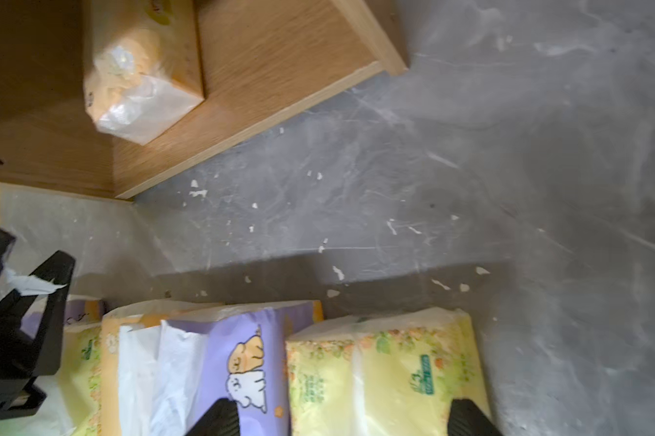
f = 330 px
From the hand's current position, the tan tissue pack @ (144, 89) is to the left.
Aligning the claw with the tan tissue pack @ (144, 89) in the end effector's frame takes 0.147 m left and 0.065 m up.
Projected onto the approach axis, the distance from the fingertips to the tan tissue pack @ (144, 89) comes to 0.198 m.
